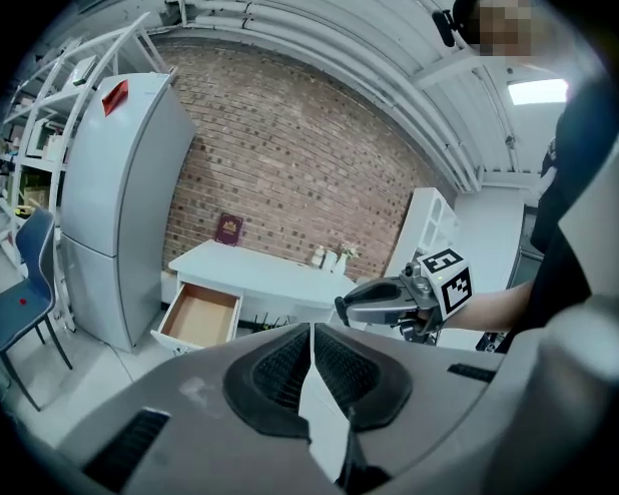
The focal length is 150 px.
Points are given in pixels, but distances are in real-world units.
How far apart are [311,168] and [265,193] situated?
420mm

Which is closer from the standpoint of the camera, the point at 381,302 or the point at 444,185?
the point at 381,302

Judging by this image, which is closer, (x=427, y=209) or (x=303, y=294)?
(x=303, y=294)

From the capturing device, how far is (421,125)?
117.3 centimetres

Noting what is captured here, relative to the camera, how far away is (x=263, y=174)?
105.8cm

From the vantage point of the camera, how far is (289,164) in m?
1.10

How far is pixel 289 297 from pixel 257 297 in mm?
150

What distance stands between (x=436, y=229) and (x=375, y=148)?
1.10 meters

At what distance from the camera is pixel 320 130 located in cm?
109.9

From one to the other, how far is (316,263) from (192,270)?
0.90 metres

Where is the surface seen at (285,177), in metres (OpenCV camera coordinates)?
(-0.182, -0.543, 1.115)

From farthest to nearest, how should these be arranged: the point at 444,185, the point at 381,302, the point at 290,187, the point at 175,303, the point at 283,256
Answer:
1. the point at 444,185
2. the point at 283,256
3. the point at 290,187
4. the point at 175,303
5. the point at 381,302

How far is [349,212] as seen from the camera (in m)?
1.36

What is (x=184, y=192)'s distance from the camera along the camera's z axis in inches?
35.22

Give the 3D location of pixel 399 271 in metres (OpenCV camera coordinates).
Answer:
(0.961, 0.251, 1.484)

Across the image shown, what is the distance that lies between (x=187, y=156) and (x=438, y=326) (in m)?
1.49

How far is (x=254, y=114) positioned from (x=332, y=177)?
809mm

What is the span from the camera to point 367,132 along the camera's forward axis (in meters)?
1.23

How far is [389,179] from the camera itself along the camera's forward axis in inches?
56.35

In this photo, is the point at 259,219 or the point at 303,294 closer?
the point at 303,294

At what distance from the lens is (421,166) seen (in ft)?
5.11

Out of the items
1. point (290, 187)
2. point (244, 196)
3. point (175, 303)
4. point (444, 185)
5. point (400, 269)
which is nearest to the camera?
point (175, 303)

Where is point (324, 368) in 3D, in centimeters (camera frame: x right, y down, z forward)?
(1.0, 8.1, 8.6)
